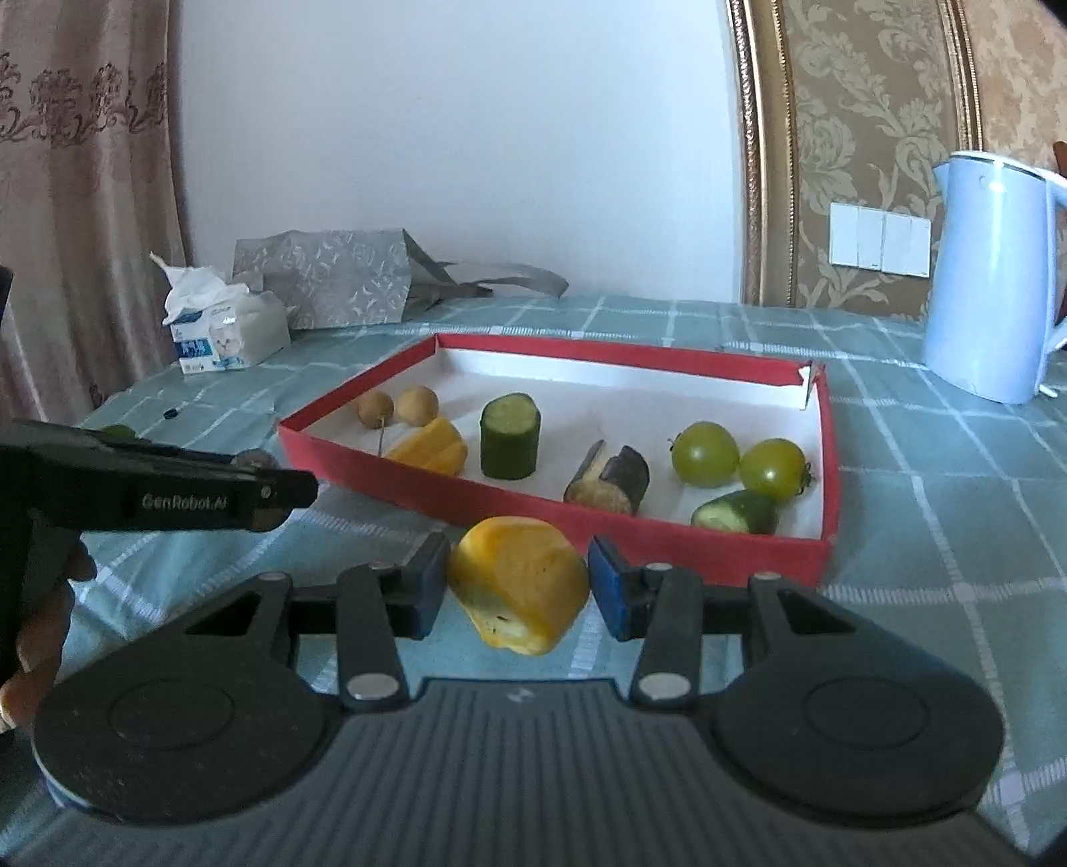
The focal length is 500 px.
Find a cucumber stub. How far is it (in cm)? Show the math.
Location: (509, 419)
Edges: (510, 394), (510, 479)
Size in the image = 479 - 394 = 85 px
True size: about 4.8 cm
Distance from the camera = focal length * true size / size in the image = 500 * 4.8 / 85 = 28.2 cm
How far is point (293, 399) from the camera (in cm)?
41.8
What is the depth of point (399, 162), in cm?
80.4
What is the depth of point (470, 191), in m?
0.794
